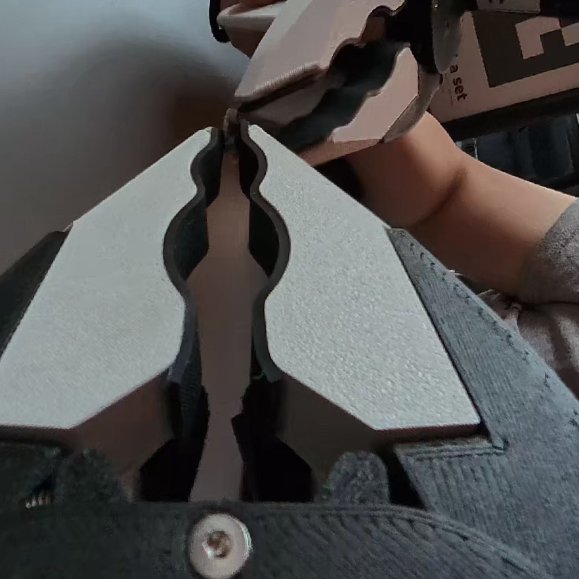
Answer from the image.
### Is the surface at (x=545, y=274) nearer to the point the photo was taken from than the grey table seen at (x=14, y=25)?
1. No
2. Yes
1

